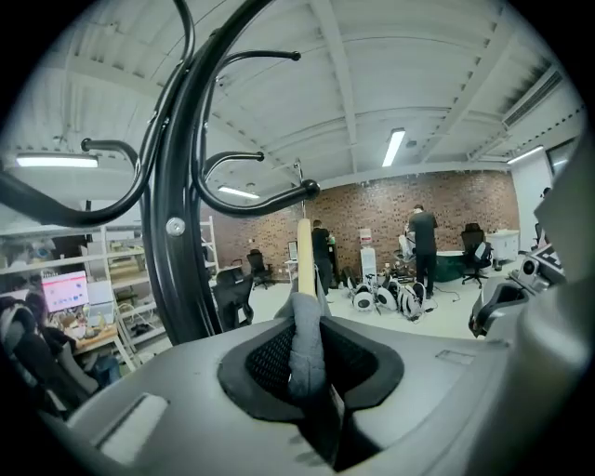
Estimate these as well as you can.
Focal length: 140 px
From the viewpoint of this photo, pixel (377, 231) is 293 centimetres away.
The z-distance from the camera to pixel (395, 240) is 280 centimetres.
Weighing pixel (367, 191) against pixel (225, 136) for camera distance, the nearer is pixel (225, 136).
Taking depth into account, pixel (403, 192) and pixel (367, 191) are 83 centimetres apart.
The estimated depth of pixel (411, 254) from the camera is 210 centimetres.
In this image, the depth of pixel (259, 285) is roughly 389 centimetres.
